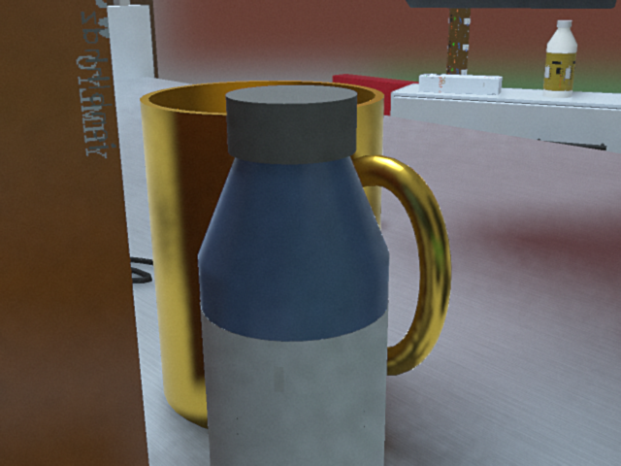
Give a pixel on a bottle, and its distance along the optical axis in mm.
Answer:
[294,288], 156 mm

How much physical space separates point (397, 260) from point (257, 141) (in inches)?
10.64

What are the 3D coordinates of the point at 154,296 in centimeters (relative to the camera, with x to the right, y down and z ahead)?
(-8.0, 3.2, 37.1)

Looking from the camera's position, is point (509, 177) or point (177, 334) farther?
point (509, 177)

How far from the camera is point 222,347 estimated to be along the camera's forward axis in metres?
0.168

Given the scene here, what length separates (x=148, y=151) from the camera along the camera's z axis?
0.244 m

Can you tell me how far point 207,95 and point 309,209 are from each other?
147mm

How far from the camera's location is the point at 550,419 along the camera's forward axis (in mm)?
263

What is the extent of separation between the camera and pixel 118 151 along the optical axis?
16.7cm

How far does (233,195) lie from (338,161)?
0.025 m

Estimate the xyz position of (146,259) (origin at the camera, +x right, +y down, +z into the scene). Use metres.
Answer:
(-0.094, 0.015, 0.413)

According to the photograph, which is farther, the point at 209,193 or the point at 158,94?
the point at 158,94

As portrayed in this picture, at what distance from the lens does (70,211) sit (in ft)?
0.547

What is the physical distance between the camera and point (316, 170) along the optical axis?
0.522 feet

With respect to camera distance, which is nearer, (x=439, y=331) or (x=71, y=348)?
(x=71, y=348)

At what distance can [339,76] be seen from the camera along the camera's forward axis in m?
3.635

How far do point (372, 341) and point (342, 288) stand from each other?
19 millimetres

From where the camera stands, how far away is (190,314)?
9.73 inches
